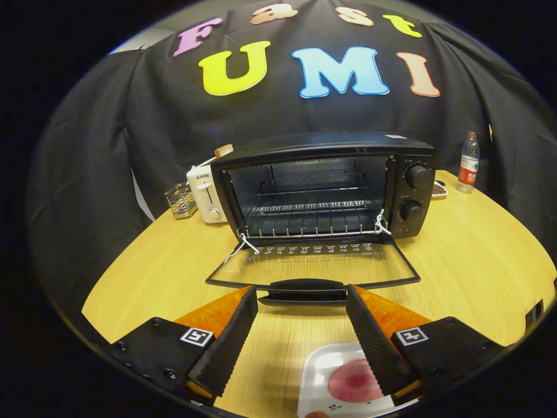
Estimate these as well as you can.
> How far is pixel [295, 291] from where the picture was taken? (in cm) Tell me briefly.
In this image, the depth of pixel [295, 291] is roughly 17.4 cm.
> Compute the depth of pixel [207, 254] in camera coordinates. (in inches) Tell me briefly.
Looking through the camera, pixel [207, 254] is about 13.1 in away.
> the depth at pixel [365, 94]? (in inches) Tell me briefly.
In this image, the depth of pixel [365, 94] is roughly 19.8 in.
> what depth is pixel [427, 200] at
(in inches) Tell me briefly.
Seen from the camera, pixel [427, 200] lies at a depth of 8.4 in.
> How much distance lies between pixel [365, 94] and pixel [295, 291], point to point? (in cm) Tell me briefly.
In the real scene, pixel [365, 94] and pixel [295, 291] are separated by 73.3 cm, point to point.
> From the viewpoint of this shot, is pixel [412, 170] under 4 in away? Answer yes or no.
No
